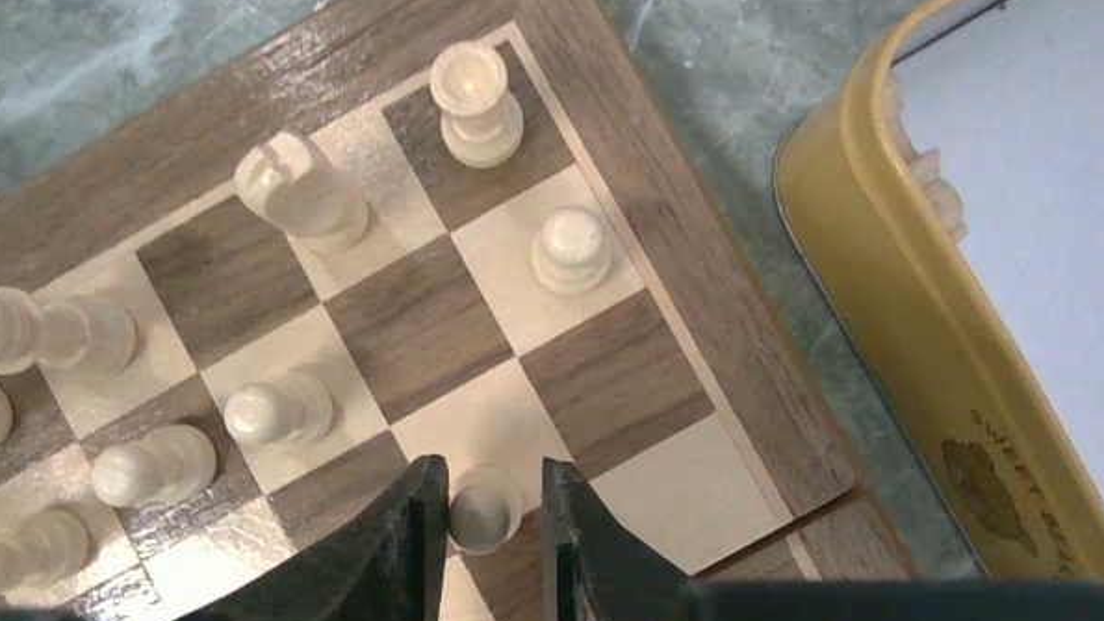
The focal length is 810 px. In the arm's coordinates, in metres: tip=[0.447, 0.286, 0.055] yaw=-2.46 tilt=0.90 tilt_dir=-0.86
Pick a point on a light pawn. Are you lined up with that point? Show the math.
Light pawn: at (485, 505)
Where the gripper would land, going straight down: (494, 476)
Error right in the image ≈ -0.001 m
Error up in the image ≈ -0.004 m
Image right, in the arm's axes = (cos(yaw), sin(yaw)) = (cos(-2.46), sin(-2.46)) = (-0.777, -0.630)
Image up, in the arm's axes = (-sin(yaw), cos(yaw)) = (0.630, -0.777)
Move = error right × image right + error up × image up = -0.001 × (-0.777, -0.630) + (-0.004) × (0.630, -0.777) = (-0.002, 0.004) m
New position = tip + move = (0.447, 0.286) + (-0.002, 0.004) = (0.445, 0.290) m
Distance to move = √((-0.002)² + 0.004²) = 0.004 m
Lined up (within 0.02 m)? 0.004 < 0.02, so yes
